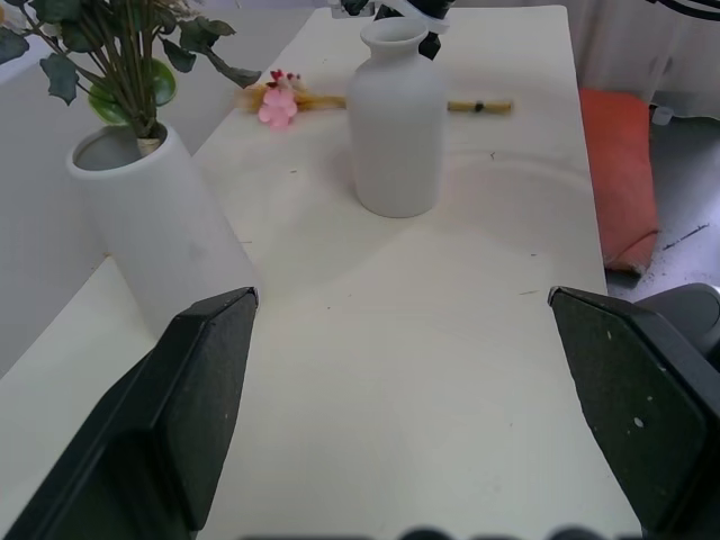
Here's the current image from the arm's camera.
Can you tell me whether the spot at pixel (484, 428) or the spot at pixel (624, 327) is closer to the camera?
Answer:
Pretty sure it's the spot at pixel (624, 327).
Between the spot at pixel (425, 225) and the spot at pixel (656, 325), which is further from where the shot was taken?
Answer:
The spot at pixel (425, 225) lies farther out.
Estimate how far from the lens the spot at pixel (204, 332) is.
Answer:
The camera is 7.3 cm from the spot at pixel (204, 332).
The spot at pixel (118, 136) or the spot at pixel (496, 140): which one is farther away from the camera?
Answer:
The spot at pixel (496, 140), it's more distant.
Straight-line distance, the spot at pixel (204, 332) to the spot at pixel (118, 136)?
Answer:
Somewhere around 21.3 cm.
